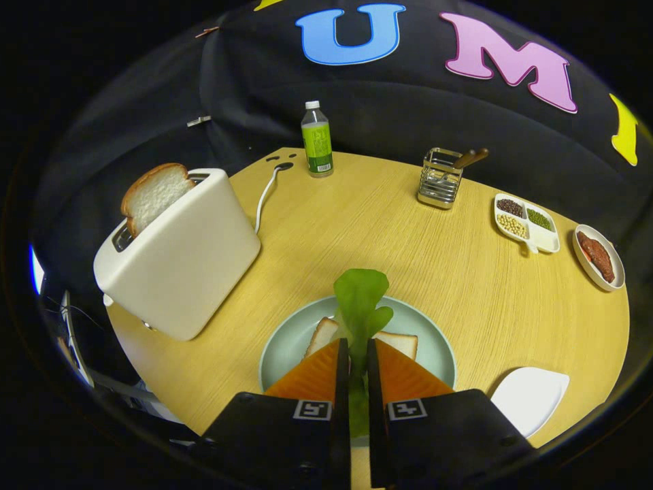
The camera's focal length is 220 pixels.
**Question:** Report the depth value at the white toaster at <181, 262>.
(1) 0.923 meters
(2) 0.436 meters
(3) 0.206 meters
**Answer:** 3

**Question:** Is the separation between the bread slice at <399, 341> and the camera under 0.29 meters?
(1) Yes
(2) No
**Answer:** 1

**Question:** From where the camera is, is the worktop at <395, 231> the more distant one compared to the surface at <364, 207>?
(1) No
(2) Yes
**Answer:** 1

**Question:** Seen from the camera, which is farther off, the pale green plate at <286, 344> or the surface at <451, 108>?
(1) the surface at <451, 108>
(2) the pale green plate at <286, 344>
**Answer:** 1

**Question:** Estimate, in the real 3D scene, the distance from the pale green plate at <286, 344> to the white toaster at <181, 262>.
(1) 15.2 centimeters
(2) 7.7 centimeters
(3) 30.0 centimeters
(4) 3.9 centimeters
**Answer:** 1

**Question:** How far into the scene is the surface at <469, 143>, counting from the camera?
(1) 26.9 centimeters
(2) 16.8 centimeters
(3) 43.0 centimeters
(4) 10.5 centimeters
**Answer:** 3

